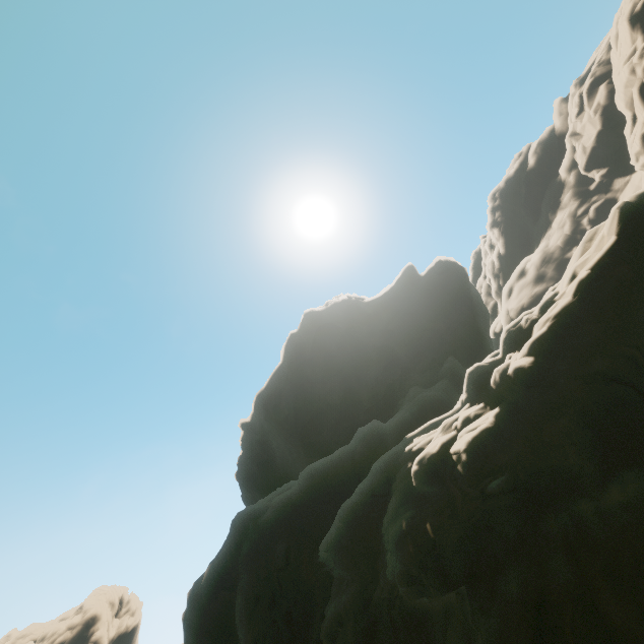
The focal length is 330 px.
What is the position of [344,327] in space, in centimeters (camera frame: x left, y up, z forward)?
(-320, -77, 4499)

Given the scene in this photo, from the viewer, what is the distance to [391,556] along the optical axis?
42.0 feet

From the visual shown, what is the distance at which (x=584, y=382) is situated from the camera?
1177 cm

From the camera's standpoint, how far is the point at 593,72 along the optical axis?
5697 centimetres

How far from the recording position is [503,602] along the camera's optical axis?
9277mm

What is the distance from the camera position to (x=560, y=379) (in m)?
12.0

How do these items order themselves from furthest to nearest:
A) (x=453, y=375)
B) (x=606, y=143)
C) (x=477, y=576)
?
(x=606, y=143) → (x=453, y=375) → (x=477, y=576)

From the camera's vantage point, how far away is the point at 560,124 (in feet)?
248

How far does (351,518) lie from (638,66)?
62893 mm

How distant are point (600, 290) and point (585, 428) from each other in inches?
202

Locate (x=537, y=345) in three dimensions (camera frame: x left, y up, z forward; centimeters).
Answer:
(-824, -91, 1237)

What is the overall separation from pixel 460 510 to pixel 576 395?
6.01 meters

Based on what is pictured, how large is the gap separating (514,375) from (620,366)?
3.28 metres

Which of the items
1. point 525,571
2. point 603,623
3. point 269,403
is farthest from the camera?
point 269,403

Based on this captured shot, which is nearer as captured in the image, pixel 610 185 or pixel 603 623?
pixel 603 623

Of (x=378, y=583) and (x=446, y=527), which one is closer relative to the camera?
(x=446, y=527)

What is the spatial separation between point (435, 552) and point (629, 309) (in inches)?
416

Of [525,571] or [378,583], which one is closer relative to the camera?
[525,571]

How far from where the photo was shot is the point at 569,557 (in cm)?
944

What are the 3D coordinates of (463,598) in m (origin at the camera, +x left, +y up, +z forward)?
(-4.83, -9.42, 11.04)

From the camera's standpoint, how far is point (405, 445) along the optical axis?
17139 millimetres

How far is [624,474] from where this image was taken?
10578 millimetres

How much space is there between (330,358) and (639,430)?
31865 mm
